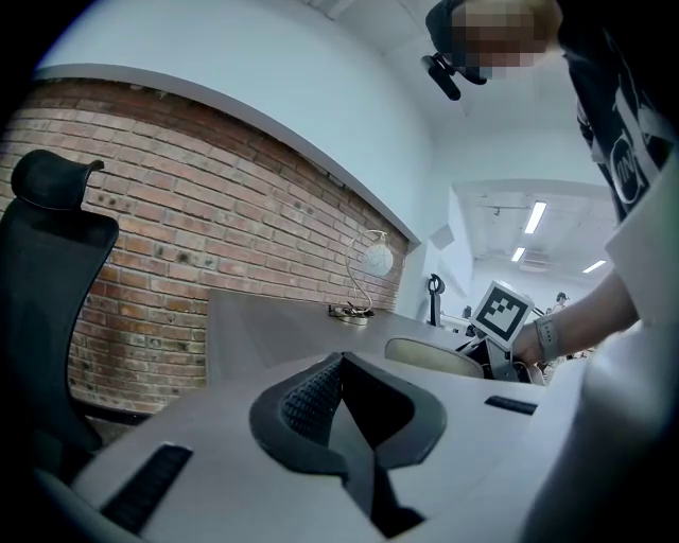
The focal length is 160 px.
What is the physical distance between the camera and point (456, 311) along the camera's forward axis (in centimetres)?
435.4

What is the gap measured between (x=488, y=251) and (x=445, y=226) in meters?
5.074

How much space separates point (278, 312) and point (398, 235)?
1204 mm

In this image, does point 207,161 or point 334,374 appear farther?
point 207,161

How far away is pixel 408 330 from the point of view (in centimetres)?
71.0

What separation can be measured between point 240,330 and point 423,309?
1.552 m

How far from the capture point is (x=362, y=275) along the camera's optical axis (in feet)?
3.570

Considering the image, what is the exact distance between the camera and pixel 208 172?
443mm

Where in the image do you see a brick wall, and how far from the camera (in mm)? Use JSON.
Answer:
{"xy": [212, 222], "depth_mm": 492}

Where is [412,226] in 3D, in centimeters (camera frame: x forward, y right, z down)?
(122.9, 59.6, -38.0)

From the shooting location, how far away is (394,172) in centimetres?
98.6

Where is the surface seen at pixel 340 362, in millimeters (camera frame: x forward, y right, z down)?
(100, 0, 61)

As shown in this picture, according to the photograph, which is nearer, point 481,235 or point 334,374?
point 334,374

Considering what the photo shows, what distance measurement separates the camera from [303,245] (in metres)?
0.766

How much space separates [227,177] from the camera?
1.625 feet

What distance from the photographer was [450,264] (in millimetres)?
2438

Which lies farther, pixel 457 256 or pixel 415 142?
pixel 457 256

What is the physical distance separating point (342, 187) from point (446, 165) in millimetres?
1426
